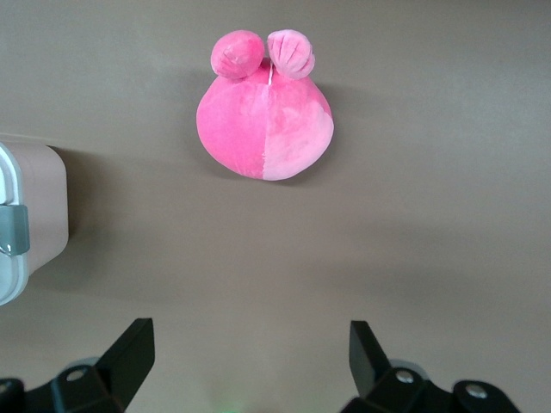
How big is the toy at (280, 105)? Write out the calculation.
Actual span ≈ 16.9 cm
Opposite edges: (199, 105), (328, 105)
Span in the image = 328 − 199 = 129 px
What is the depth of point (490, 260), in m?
0.572
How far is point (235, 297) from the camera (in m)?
0.598
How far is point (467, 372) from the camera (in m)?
0.622
